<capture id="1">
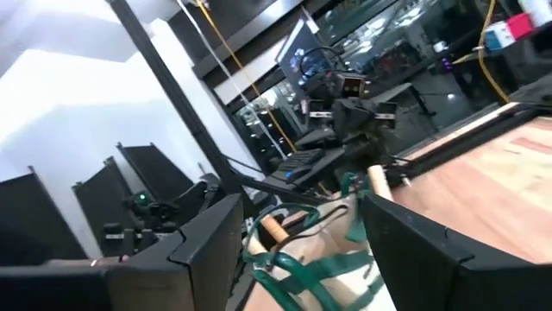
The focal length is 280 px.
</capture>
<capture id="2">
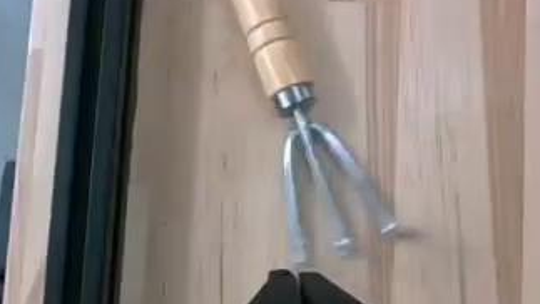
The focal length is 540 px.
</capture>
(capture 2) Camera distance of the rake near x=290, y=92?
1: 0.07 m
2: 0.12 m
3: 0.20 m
3
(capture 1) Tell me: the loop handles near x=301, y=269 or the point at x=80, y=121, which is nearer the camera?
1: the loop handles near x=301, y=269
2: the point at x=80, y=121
1
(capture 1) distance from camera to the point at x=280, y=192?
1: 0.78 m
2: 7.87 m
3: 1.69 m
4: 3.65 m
1
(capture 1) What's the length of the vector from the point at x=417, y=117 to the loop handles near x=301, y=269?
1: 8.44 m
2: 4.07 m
2
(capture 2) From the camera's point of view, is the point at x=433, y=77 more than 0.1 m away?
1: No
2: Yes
2
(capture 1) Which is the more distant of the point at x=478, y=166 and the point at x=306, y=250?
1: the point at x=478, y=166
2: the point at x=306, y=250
1
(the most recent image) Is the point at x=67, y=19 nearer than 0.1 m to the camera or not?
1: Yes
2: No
2
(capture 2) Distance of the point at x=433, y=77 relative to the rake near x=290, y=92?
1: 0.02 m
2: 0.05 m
2
